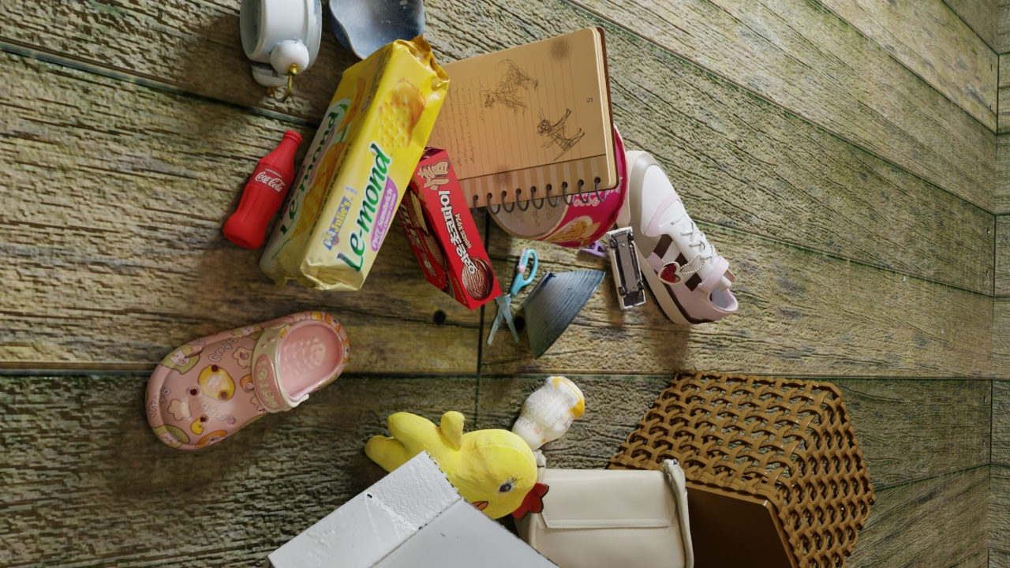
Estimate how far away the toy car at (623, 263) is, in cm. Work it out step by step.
Edge pixels: (617, 228), (633, 307)
Real size across the view ≈ 11.3 cm
Apparent size = √((633 − 617)² + (307 − 228)²) = 81 px
Focal length ≈ 720 px
Depth = focal length × real size / apparent size = 720 × 11.3 / 81 = 100.4 cm
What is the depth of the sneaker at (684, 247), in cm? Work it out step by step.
Edge pixels: (626, 151), (715, 321)
Real size across the view ≈ 27.6 cm
Apparent size = √((715 − 626)² + (321 − 151)²) = 192 px
Depth = focal length × real size / apparent size = 720 × 27.6 / 192 = 103.5 cm
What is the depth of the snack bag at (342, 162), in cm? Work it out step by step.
Edge pixels: (416, 38), (305, 286)
Real size across the view ≈ 24.5 cm
Apparent size = √((416 − 305)² + (286 − 38)²) = 272 px
Depth = focal length × real size / apparent size = 720 × 24.5 / 272 = 64.9 cm
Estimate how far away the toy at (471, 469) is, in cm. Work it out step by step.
Edge pixels: (373, 436), (540, 511)
Real size across the view ≈ 20.0 cm
Apparent size = √((540 − 373)² + (511 − 436)²) = 183 px
Depth = focal length × real size / apparent size = 720 × 20.0 / 183 = 78.7 cm
